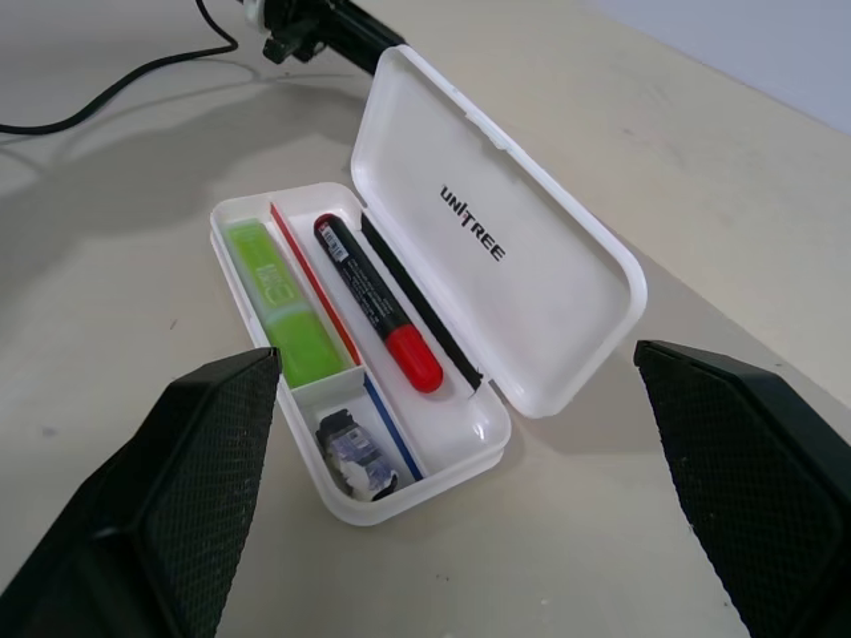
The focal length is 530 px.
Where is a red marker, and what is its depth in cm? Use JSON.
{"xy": [400, 335], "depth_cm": 25.3}
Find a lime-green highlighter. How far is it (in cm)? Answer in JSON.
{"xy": [294, 328], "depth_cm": 24.9}
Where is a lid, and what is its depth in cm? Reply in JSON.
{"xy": [536, 291], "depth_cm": 22.4}
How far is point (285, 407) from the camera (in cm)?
23.3
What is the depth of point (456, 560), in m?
0.200
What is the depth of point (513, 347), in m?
0.242
